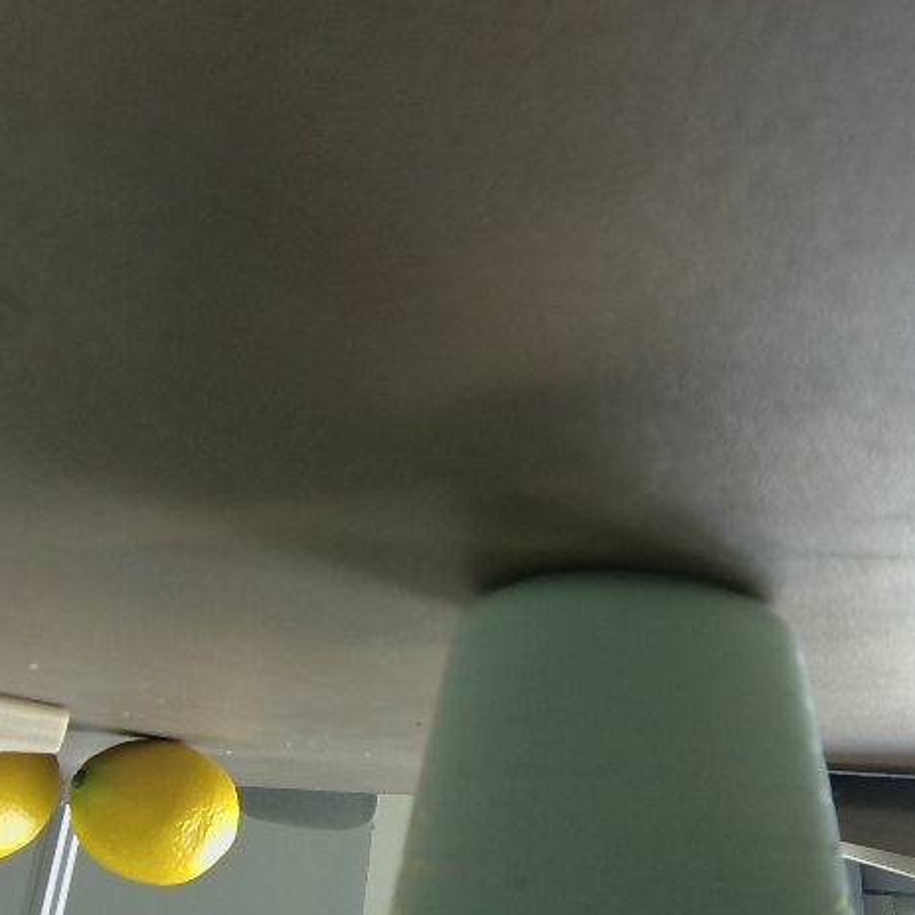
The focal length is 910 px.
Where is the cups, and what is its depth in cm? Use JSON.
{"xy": [631, 759], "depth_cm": 11.6}
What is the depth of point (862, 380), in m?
0.080
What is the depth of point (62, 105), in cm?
5.6
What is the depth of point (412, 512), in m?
0.120
